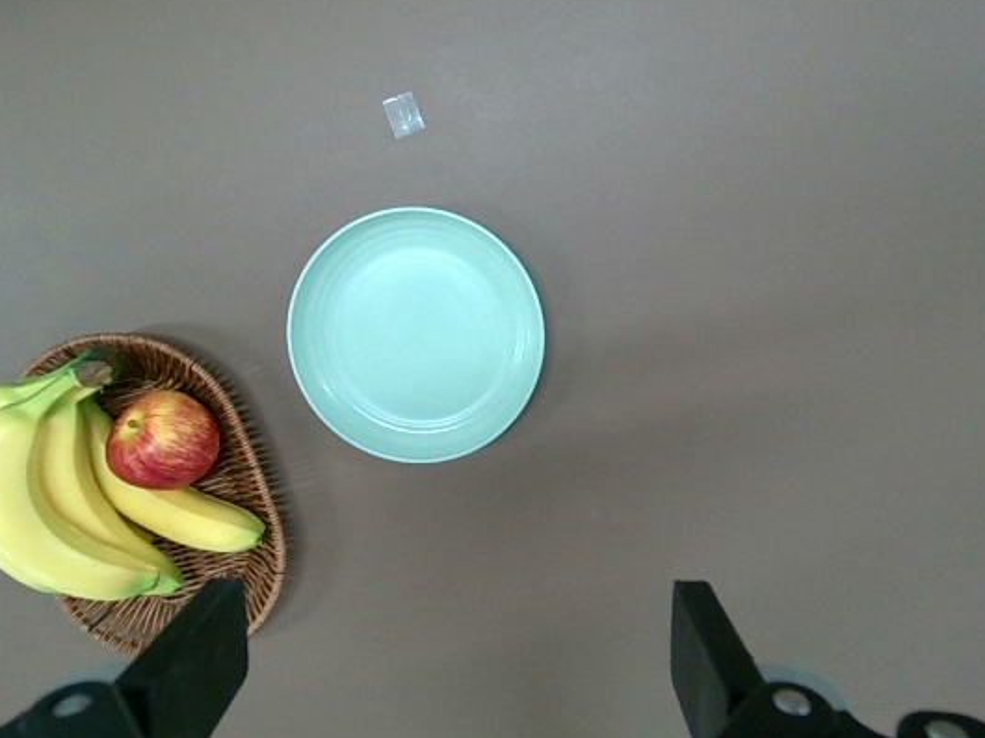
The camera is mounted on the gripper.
Q1. Direction check: does moving the plate at (417, 333) to the basket at (251, 482) mean going left or right in the image?
A) left
B) right
A1. A

Q2. Does the basket at (251, 482) need to move down or up in the image so that it reaches the plate at (417, 333)?
A) down
B) up
A2. B

Q3. With an aperture of 40 cm, is the gripper wide enough for the plate at (417, 333)?
A) No
B) Yes
A3. B

